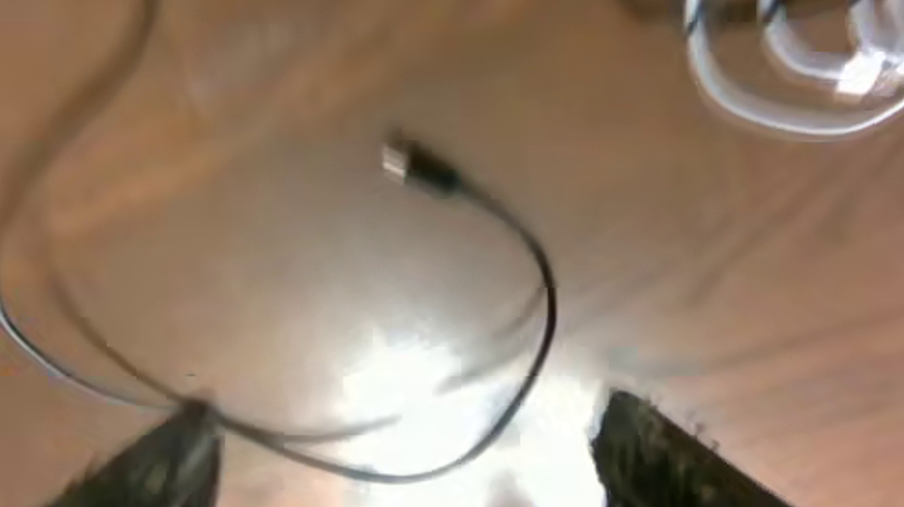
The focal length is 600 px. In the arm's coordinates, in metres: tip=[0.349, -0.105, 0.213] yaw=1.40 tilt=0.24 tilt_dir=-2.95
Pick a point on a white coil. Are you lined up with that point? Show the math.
White coil: pixel (860, 78)
Going straight down, the gripper lands at: (436, 215)
Gap right in the picture: about 0.197 m
Gap up in the picture: about 0.071 m
Picture right, in the arm's axes = (cos(yaw), sin(yaw)) = (cos(1.40), sin(1.40)) = (0.170, 0.985)
Picture up, in the arm's axes = (-sin(yaw), cos(yaw)) = (-0.985, 0.170)
Move = gap right * picture right + gap up * picture up = 0.197 * (0.170, 0.985) + 0.071 * (-0.985, 0.170) = (-0.036, 0.206) m
New position = tip + move = (0.349, -0.105) + (-0.036, 0.206) = (0.313, 0.101) m
Distance to move = sqrt((-0.036)^2 + 0.206^2) = 0.209 m
Lined up (within 0.02 m)? 0.209 >= 0.02, so no
